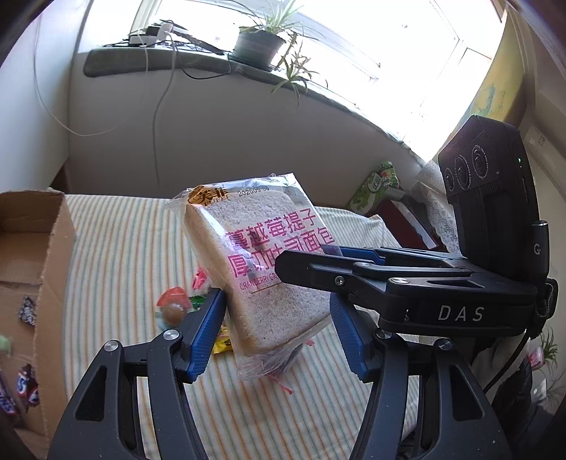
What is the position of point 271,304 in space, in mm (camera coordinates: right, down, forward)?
(-4, 37, 114)

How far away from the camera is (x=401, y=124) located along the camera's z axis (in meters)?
1.636

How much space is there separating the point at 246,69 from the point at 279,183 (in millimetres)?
486

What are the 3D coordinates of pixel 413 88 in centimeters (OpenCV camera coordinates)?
(119.5, -130.2, 132.7)

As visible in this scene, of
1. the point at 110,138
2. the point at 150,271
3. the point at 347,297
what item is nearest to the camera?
the point at 347,297

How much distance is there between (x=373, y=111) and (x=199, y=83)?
1.574 meters

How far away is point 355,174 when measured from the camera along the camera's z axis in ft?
2.915

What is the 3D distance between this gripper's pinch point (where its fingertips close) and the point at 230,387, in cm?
11.9

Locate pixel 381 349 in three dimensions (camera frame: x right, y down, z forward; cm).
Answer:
(3.8, 4.3, 6.7)

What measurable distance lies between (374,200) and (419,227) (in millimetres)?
264

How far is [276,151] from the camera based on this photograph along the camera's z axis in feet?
2.206

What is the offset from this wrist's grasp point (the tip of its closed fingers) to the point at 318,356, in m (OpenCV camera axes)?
(0.046, 0.104, 0.091)

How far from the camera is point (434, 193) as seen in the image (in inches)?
42.64

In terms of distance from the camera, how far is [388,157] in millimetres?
871

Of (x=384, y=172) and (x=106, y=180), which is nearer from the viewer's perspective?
(x=106, y=180)

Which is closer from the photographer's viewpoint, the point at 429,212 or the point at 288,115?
the point at 288,115

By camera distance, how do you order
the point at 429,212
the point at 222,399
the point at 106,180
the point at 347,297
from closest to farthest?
the point at 347,297
the point at 222,399
the point at 106,180
the point at 429,212

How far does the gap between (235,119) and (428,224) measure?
1.152m

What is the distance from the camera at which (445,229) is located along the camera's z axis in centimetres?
98.0

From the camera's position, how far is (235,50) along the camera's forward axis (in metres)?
0.428

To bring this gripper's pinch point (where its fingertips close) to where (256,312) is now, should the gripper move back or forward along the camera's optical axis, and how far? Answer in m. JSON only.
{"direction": "back", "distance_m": 0.022}

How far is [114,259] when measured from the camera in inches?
7.55

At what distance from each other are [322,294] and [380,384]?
80 mm

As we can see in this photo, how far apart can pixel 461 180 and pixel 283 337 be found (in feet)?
0.462

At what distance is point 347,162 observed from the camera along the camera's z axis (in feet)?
2.688

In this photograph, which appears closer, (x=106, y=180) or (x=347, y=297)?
(x=347, y=297)

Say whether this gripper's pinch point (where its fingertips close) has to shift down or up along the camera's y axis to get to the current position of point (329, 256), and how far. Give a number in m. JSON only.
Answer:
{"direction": "up", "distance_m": 0.024}
